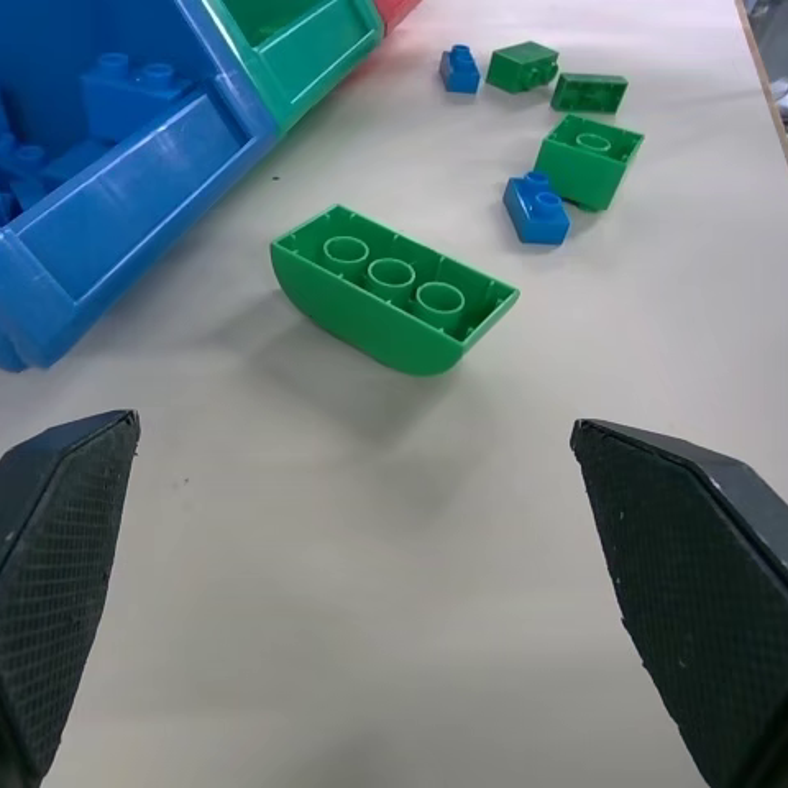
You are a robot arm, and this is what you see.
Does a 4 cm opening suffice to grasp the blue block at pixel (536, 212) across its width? yes
